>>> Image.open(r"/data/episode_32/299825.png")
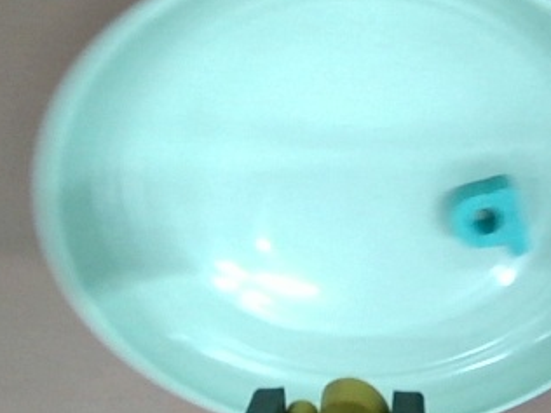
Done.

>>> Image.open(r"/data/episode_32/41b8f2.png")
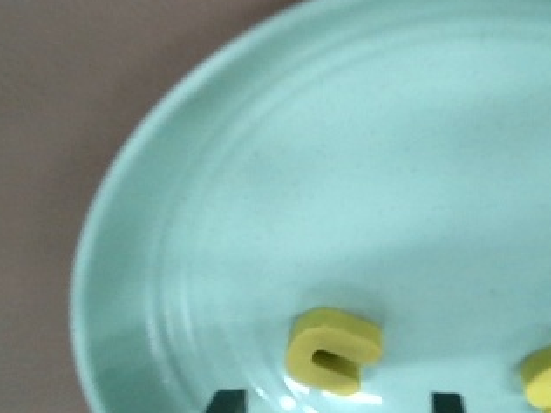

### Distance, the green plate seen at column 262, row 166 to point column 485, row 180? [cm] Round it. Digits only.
6

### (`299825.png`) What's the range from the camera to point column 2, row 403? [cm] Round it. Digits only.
33

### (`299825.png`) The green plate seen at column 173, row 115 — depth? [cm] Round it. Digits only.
22

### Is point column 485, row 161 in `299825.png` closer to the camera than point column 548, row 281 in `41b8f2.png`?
no

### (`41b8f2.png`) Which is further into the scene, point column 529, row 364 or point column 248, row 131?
point column 529, row 364

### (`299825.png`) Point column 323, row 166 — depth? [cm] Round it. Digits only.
23

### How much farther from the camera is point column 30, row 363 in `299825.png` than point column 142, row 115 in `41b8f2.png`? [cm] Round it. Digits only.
14

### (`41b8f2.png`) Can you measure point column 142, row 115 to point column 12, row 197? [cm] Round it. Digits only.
4

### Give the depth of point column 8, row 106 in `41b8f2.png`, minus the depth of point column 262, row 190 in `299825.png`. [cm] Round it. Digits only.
-6

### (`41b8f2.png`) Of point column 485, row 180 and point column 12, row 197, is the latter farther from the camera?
yes

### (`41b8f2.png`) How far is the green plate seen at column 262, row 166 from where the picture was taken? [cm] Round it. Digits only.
17

